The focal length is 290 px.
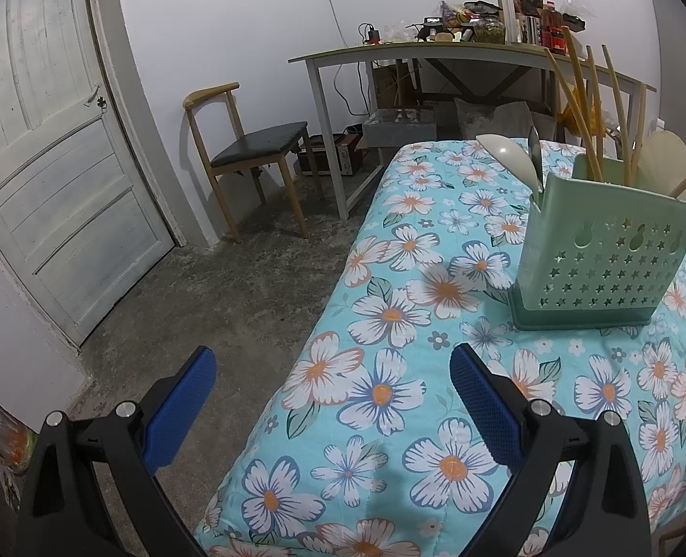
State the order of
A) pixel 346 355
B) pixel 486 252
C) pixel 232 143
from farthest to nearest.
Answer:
pixel 232 143
pixel 486 252
pixel 346 355

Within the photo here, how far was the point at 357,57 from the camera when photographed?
2.483ft

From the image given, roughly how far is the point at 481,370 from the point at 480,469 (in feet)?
0.41

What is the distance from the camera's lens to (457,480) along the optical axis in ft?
0.48

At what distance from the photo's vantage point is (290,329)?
908 millimetres

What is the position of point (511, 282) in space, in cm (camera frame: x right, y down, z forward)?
(17.1, 0.5, 26.3)

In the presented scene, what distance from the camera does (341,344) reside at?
0.814ft

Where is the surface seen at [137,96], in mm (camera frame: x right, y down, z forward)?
(-844, -745, 807)

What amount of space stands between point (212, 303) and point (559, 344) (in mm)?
1086

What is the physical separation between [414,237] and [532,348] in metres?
0.18

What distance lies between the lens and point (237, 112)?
120.5cm

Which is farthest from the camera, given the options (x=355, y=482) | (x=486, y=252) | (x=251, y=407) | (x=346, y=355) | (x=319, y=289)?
(x=319, y=289)

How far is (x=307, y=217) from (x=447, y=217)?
108.9 cm

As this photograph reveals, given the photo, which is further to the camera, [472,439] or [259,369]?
[259,369]

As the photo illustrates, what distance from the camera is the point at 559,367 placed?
185mm

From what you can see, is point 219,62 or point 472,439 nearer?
point 472,439

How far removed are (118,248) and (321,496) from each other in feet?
4.74

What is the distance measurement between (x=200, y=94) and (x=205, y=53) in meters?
0.24

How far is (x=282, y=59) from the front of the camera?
4.465ft

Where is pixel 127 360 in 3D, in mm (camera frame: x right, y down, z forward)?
(-821, 325, 867)

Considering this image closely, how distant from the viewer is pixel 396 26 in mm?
1506

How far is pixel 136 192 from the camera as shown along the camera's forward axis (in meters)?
1.11

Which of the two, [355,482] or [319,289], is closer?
[355,482]
